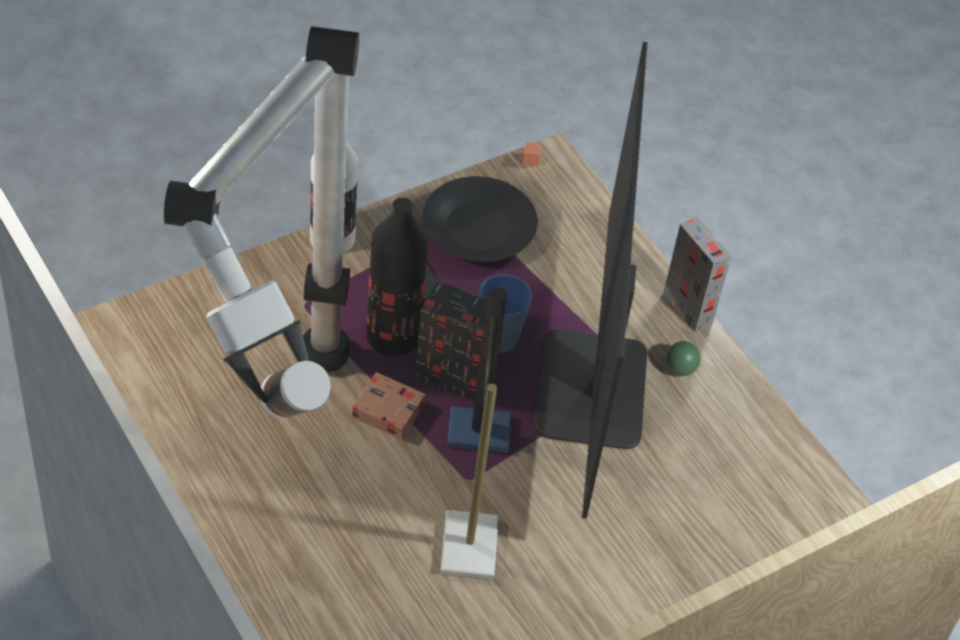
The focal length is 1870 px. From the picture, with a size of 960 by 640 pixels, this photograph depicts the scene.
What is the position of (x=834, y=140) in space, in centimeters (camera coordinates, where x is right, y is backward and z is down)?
(83.4, -440.8, -42.2)

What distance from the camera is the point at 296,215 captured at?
13.514 ft

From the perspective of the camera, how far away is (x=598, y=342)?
2917 mm

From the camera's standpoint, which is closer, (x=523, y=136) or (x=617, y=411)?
(x=617, y=411)

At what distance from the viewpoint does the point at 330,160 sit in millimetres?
2627

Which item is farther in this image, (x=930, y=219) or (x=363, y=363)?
(x=930, y=219)

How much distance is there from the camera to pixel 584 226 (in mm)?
3237

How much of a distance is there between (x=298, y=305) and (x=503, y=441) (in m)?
0.43

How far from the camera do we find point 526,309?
296.5cm

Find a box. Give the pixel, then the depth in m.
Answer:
(696, 274), 3.031 m

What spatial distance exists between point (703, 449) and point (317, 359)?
0.63 meters

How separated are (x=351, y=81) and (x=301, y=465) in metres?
1.72

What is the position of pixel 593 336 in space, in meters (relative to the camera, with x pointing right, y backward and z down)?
(0.186, -3.068, 0.027)

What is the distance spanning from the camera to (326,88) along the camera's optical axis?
99.14 inches

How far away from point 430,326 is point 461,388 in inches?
5.38

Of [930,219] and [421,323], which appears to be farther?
[930,219]

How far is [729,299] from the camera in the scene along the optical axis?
4066 mm

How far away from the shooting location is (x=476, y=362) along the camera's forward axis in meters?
2.90
